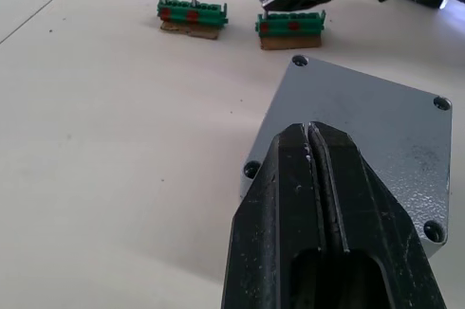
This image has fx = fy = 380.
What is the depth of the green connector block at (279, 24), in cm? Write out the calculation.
Physical size: about 4.6 cm
Opposite edges: (255, 26), (323, 22)
Size in pixels = sqrt((323 - 255)^2 + (26 - 22)^2) = 68 px
Distance = focal length * physical size / size in pixels = 380 * 4.6 / 68 = 25.7 cm
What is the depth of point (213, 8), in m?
0.26
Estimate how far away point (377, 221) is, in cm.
6.2
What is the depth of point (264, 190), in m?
0.07
